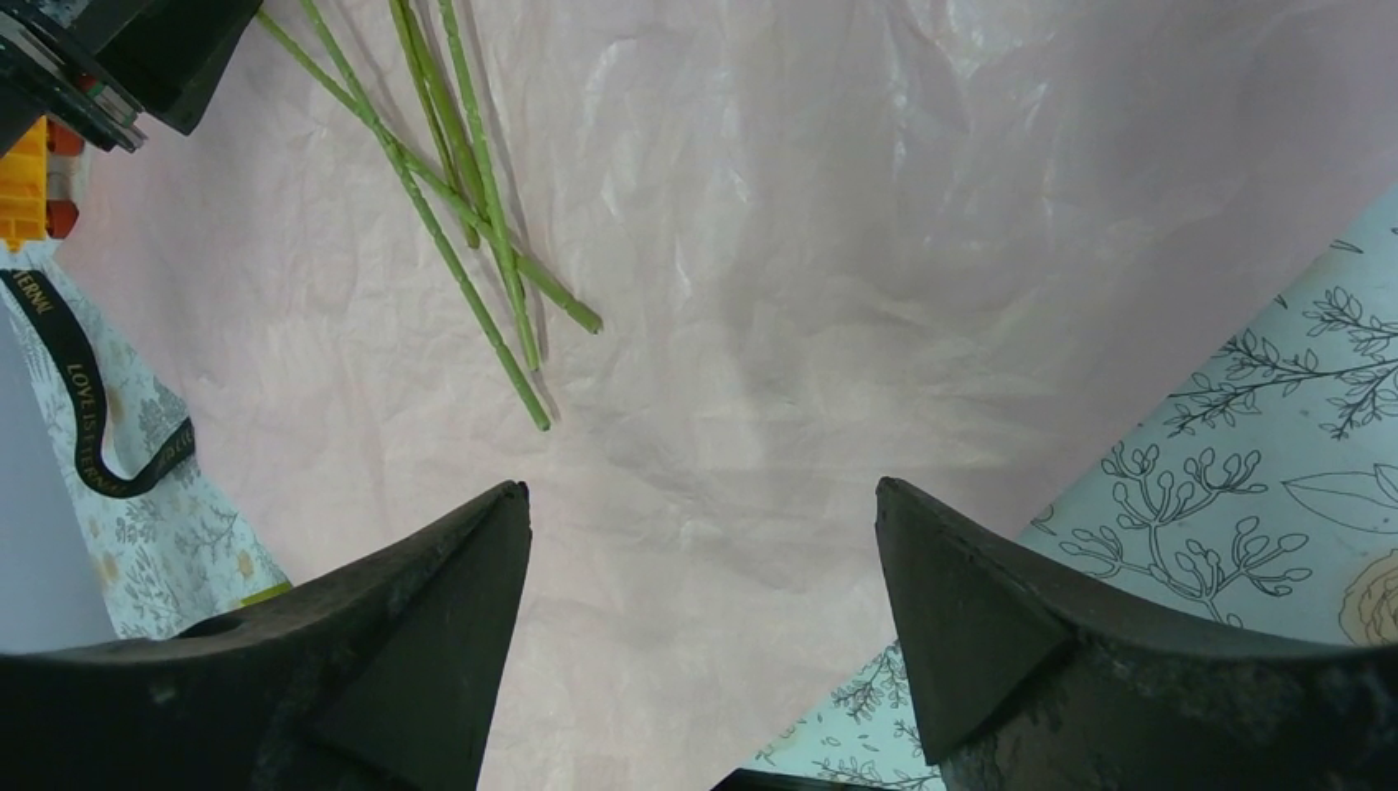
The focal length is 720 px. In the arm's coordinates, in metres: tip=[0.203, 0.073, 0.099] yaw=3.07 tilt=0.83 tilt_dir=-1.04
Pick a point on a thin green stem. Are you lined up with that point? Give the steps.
Thin green stem: at (531, 267)
Going straight down, the gripper lands at: (857, 406)
Offset right in the picture ≈ -0.131 m
Offset up in the picture ≈ 0.042 m
Picture right, in the arm's axes = (cos(yaw), sin(yaw)) = (cos(3.07), sin(3.07)) = (-0.997, 0.072)
Picture up, in the arm's axes = (-sin(yaw), cos(yaw)) = (-0.072, -0.997)
Move = offset right × picture right + offset up × picture up = -0.131 × (-0.997, 0.072) + 0.042 × (-0.072, -0.997) = (0.128, -0.051) m
Target = tip + move = (0.203, 0.073) + (0.128, -0.051) = (0.331, 0.022) m
Distance to move = √(0.128² + (-0.051)²) = 0.138 m
Lined up (within 0.02 m)? 0.138 ≥ 0.02, so no
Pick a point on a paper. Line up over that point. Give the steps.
Paper: at (919, 221)
Going straight down, the gripper lands at: (857, 406)
Offset right in the picture ≈ 0.017 m
Offset up in the picture ≈ 0.056 m
Picture right, in the arm's axes = (cos(yaw), sin(yaw)) = (cos(3.07), sin(3.07)) = (-0.997, 0.072)
Picture up, in the arm's axes = (-sin(yaw), cos(yaw)) = (-0.072, -0.997)
Move = offset right × picture right + offset up × picture up = 0.017 × (-0.997, 0.072) + 0.056 × (-0.072, -0.997) = (-0.021, -0.055) m
Target = tip + move = (0.203, 0.073) + (-0.021, -0.055) = (0.182, 0.018) m
Distance to move = √((-0.021)² + (-0.055)²) = 0.059 m
Lined up already (within 0.02 m)? 0.059 ≥ 0.02, so no
